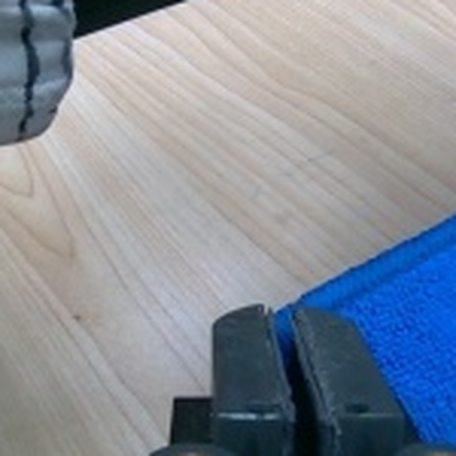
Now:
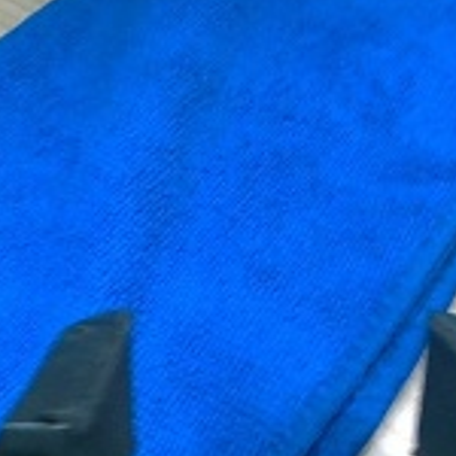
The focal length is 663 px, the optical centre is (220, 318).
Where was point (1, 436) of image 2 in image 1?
on the gripper
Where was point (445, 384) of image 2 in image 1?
on the gripper
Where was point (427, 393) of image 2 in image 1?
on the gripper
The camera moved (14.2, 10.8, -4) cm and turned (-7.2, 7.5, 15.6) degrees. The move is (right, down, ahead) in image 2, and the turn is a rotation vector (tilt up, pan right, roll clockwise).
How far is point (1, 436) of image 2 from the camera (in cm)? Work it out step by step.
Match in image 1: it moves with the camera, so can't triangulate
Depth ≈ 7.0 cm
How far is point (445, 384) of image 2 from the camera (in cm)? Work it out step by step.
Match in image 1: it moves with the camera, so can't triangulate
Depth ≈ 8.9 cm
